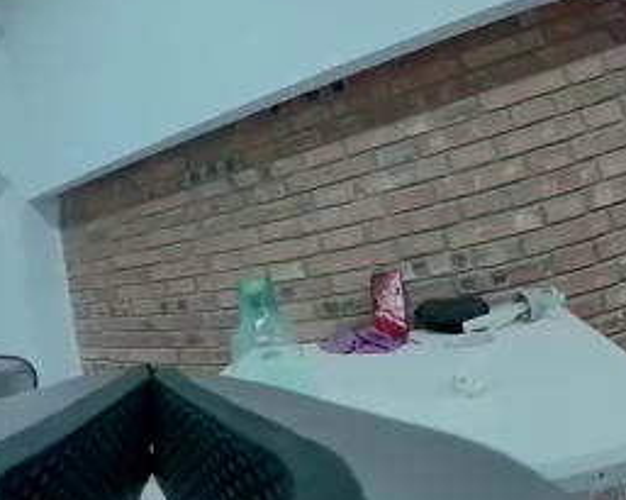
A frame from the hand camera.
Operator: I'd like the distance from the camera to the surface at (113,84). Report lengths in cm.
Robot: around 103.5 cm
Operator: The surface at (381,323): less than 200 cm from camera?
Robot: yes
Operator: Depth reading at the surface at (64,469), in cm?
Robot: around 6.2 cm
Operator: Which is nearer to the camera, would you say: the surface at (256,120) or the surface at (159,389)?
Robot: the surface at (159,389)
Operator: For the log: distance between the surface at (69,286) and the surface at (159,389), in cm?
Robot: around 159.0 cm
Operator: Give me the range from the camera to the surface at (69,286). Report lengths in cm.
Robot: around 134.8 cm
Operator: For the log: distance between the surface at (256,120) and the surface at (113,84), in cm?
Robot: around 52.7 cm
